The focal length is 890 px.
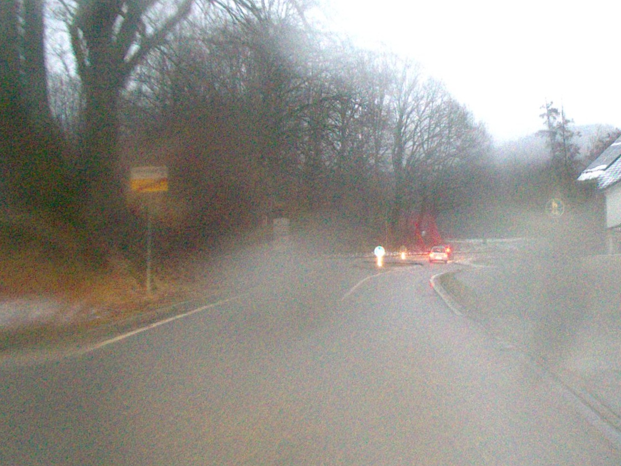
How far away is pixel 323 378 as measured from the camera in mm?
10200

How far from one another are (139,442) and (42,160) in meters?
12.6

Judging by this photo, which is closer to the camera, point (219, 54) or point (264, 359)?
point (264, 359)

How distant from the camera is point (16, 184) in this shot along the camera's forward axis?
1815cm

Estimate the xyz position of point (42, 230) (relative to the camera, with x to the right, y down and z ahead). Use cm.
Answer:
(-509, -4, 1764)

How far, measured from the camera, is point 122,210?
821 inches

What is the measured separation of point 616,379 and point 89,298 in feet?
35.7

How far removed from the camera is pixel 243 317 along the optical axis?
741 inches

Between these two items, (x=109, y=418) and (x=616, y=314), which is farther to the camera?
(x=616, y=314)

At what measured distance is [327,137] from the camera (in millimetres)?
63134

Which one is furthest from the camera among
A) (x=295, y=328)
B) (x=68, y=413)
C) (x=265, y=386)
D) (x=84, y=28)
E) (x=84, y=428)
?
(x=84, y=28)

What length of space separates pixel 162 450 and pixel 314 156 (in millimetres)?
54170

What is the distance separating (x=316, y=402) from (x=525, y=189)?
21.6 metres

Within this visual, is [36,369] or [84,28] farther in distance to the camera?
[84,28]

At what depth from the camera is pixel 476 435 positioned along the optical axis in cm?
725

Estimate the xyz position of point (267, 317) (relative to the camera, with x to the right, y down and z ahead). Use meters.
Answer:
(-0.89, 1.70, 18.94)

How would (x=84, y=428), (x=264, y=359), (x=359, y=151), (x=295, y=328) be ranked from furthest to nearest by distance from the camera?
(x=359, y=151) > (x=295, y=328) > (x=264, y=359) > (x=84, y=428)

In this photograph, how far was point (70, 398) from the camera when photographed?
8965mm

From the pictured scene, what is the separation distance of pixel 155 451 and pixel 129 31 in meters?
14.6

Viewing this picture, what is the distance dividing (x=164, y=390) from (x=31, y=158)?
34.1 feet

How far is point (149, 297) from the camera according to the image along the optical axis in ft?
67.5

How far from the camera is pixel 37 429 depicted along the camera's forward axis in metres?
7.31

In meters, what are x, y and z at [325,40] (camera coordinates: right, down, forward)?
(0.31, -3.67, 17.86)
